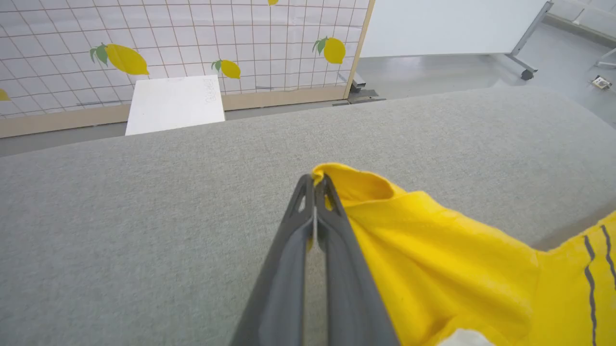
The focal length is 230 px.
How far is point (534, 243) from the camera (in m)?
0.211
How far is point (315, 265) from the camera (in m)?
0.175
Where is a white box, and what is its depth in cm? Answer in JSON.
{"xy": [175, 103], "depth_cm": 60.5}
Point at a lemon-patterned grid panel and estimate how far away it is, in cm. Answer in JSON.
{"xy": [192, 33], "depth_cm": 59.4}
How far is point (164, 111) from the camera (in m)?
0.575
